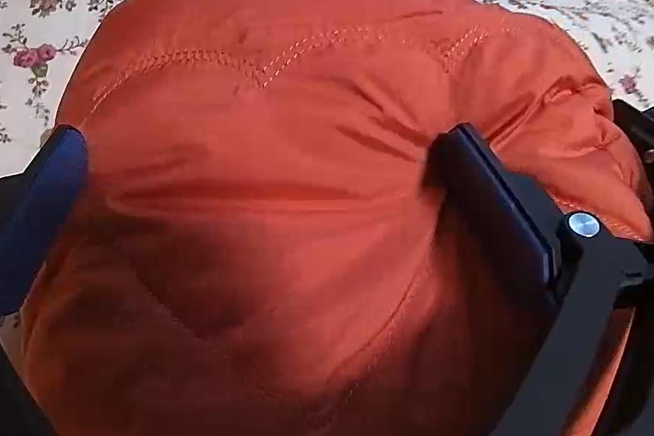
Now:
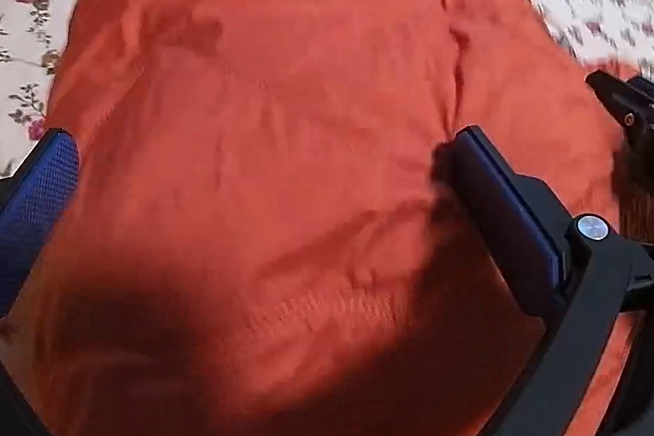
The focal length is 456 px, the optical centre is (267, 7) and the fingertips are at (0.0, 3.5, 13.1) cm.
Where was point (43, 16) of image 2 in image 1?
[41, 85]
